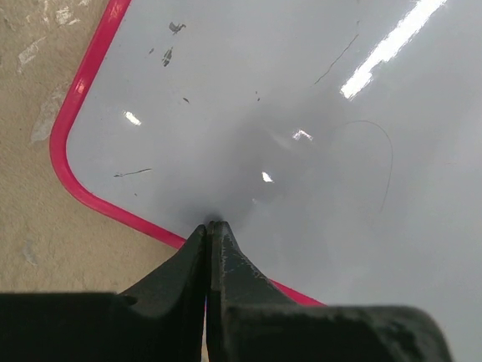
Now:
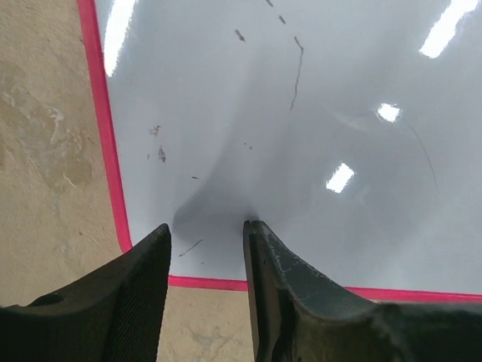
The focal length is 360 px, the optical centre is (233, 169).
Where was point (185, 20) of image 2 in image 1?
out of view
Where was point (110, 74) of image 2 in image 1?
out of view
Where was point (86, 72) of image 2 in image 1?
out of view
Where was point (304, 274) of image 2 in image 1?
on the gripper
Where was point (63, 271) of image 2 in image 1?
out of view
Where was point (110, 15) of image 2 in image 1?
out of view
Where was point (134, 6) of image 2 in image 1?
out of view
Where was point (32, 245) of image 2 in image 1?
out of view
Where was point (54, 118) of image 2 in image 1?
out of view
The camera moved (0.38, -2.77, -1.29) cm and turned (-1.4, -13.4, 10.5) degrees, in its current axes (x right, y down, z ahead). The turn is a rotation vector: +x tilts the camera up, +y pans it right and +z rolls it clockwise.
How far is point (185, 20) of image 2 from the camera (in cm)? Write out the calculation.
Same point in image 1: out of view, so can't triangulate
Depth by eye ≈ 12.0 cm
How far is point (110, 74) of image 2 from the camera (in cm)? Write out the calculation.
Same point in image 1: out of view, so can't triangulate
Depth by eye ≈ 13.1 cm
